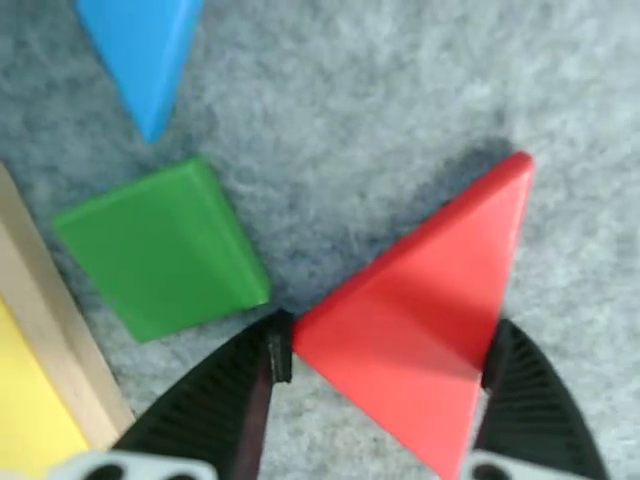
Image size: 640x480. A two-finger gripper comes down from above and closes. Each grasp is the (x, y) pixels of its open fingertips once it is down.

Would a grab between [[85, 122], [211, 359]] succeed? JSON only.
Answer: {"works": true}

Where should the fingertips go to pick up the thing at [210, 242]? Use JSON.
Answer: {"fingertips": [[48, 100], [239, 372]]}

